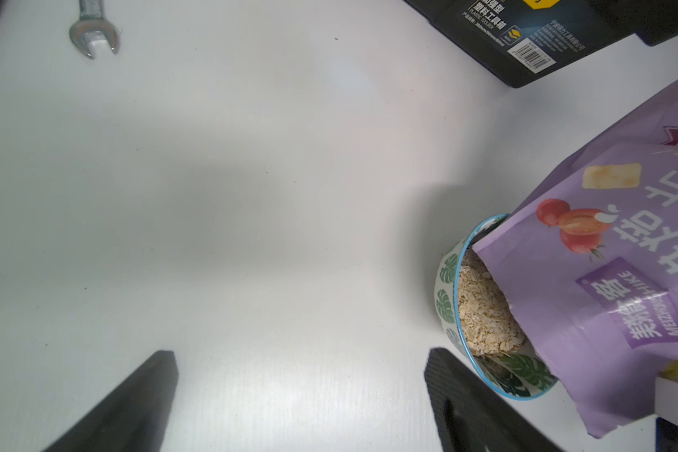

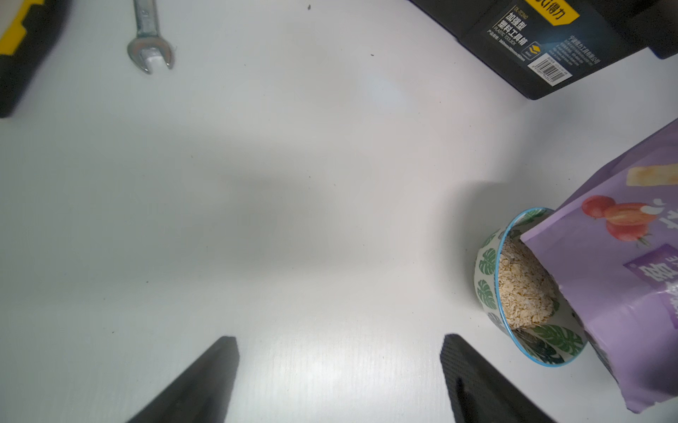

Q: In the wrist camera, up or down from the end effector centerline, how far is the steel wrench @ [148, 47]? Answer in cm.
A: 10.9 up
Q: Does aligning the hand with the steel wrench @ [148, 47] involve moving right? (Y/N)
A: N
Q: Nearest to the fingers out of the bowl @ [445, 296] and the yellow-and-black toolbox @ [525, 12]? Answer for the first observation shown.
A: bowl
